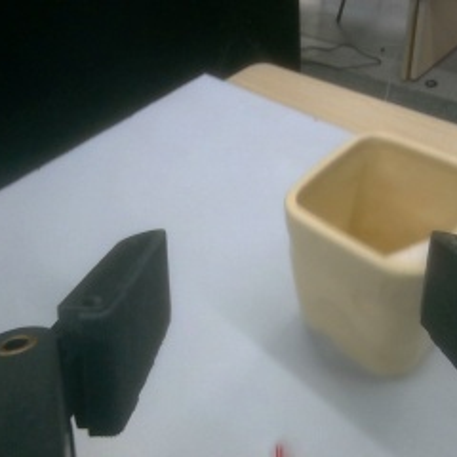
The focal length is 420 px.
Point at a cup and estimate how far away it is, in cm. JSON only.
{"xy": [389, 191], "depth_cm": 25.2}
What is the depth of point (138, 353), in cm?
7.7
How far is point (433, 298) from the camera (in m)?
0.10
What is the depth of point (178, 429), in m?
0.25
